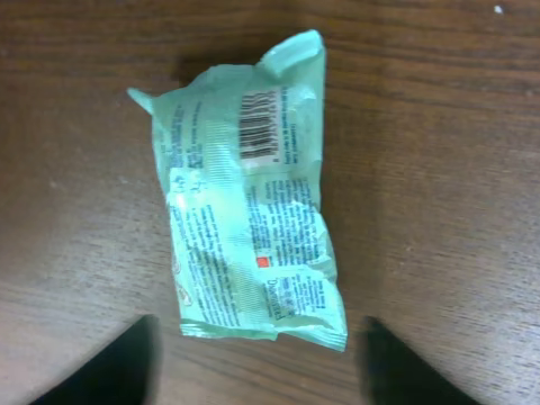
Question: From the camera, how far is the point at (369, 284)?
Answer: The point at (369, 284) sits 0.170 metres from the camera.

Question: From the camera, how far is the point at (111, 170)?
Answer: The point at (111, 170) sits 0.192 metres from the camera.

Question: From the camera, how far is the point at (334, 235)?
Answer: The point at (334, 235) sits 0.167 metres from the camera.

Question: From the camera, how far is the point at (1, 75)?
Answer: The point at (1, 75) sits 0.192 metres from the camera.

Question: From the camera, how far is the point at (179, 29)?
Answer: The point at (179, 29) sits 0.154 metres from the camera.

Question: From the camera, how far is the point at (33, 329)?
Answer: The point at (33, 329) sits 0.266 metres from the camera.

